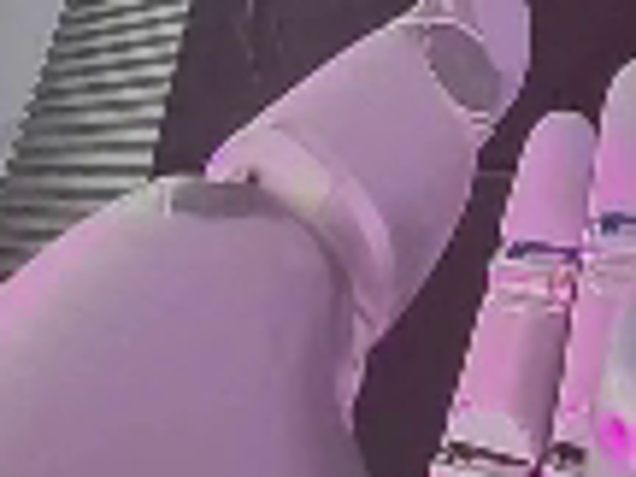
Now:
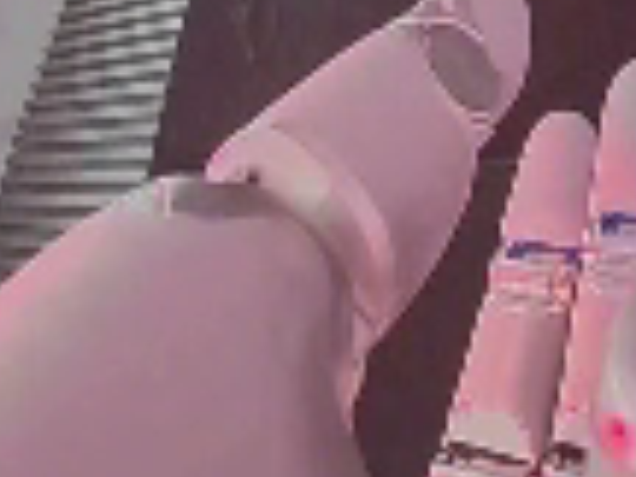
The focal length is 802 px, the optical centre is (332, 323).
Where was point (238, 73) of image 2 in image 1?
[239, 77]
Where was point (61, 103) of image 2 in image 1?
[62, 105]
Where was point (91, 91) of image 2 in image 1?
[91, 94]
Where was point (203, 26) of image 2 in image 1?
[204, 31]
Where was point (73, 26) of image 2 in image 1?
[75, 29]
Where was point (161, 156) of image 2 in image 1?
[162, 159]
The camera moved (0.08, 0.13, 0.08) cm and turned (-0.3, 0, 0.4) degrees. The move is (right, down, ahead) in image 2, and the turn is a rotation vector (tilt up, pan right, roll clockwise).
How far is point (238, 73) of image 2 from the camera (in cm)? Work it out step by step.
Same point in image 1: (239, 77)
Lens distortion: too large to triangulate
Depth ≈ 103.7 cm
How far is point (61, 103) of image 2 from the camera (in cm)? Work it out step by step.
Same point in image 1: (62, 105)
Lens distortion: too large to triangulate
Depth ≈ 125.0 cm
